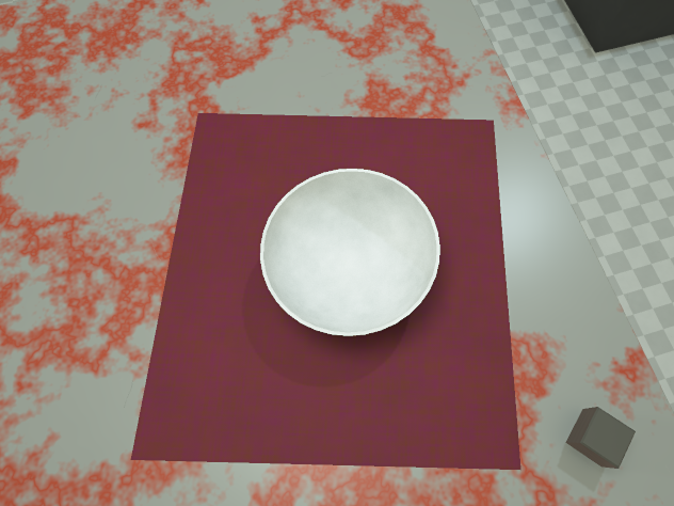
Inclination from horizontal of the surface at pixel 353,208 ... 49°
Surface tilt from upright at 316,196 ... 23°
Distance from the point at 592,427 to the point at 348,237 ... 29.8 cm
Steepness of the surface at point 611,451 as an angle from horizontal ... 0°
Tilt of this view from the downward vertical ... 22°
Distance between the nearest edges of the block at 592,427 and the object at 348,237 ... 18.4 cm
